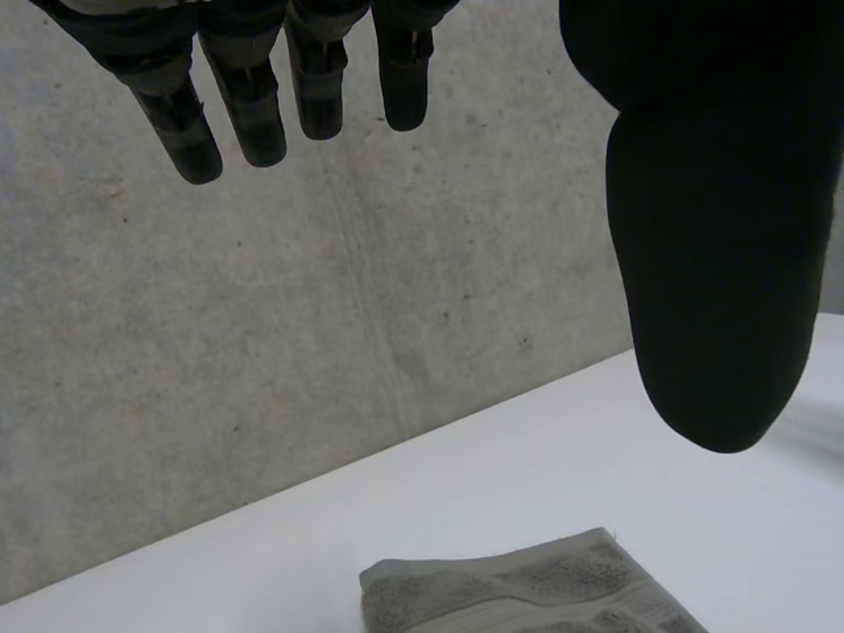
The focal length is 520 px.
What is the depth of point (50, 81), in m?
0.535
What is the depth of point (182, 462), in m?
0.629
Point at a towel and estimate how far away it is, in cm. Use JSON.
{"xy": [578, 583], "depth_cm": 40.3}
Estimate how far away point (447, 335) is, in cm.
73.2
